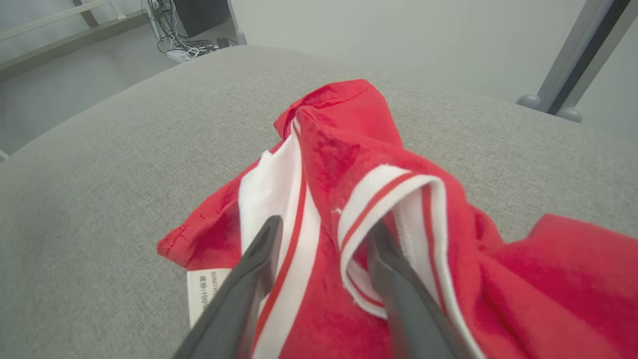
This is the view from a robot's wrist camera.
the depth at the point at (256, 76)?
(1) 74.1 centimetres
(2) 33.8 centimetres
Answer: 2
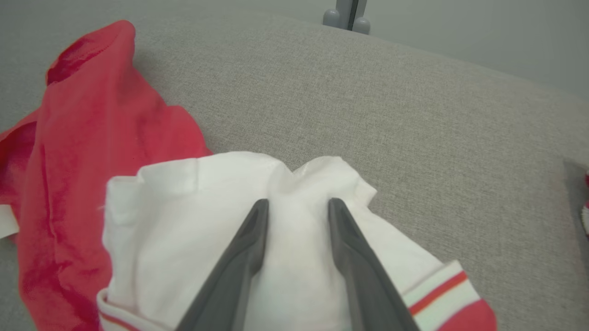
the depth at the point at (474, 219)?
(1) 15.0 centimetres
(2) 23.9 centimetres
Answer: 1
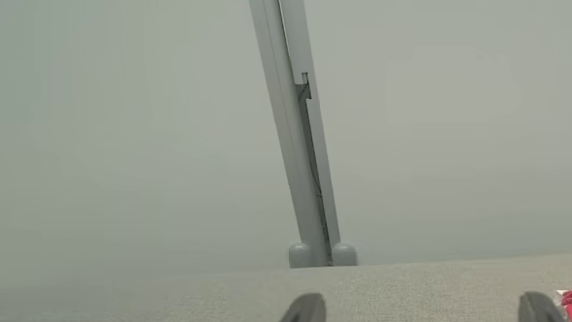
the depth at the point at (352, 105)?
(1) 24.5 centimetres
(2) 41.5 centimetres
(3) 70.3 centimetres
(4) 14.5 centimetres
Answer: 3
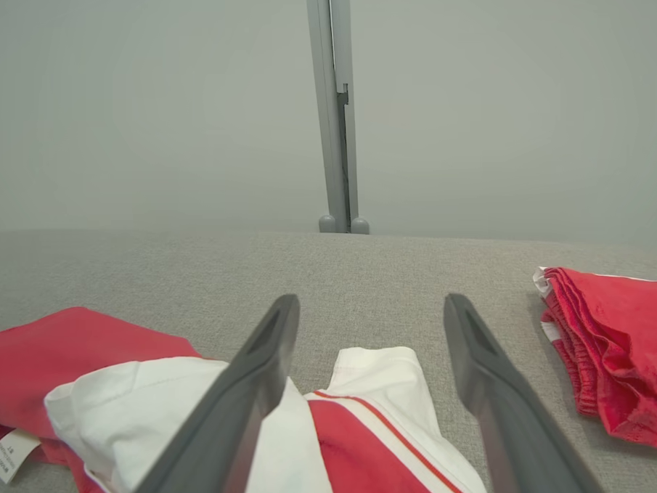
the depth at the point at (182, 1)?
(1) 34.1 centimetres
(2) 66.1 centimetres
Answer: 2
